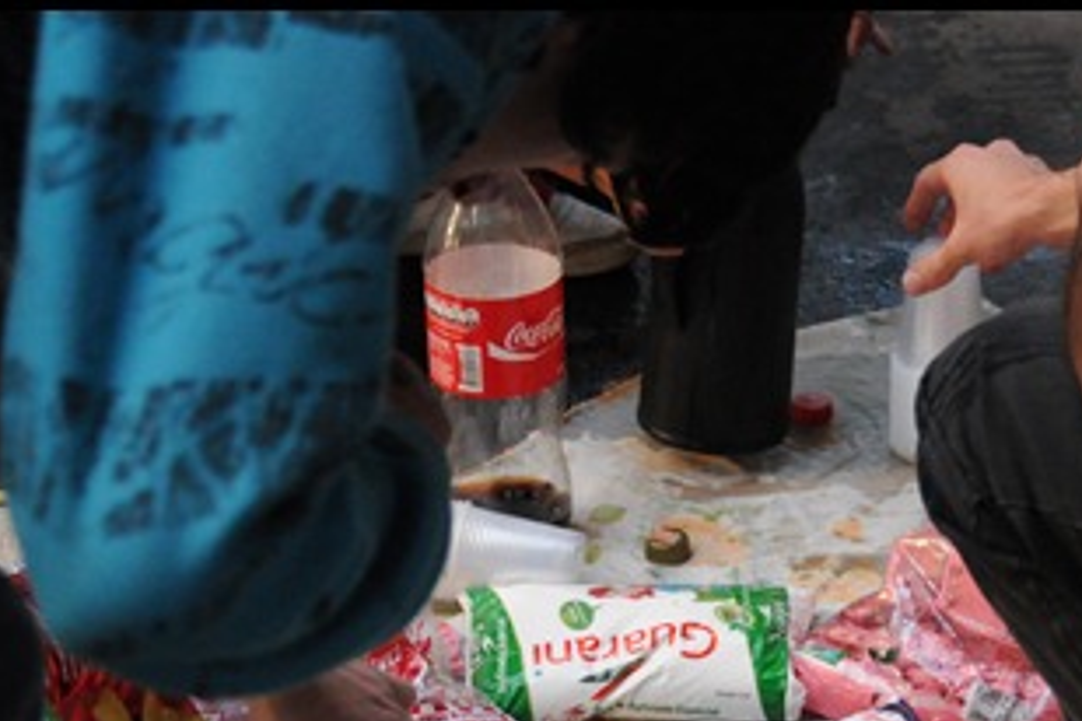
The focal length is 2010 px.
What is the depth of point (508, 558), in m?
1.909
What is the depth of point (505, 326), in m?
2.045
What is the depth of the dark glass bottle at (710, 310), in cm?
207.2
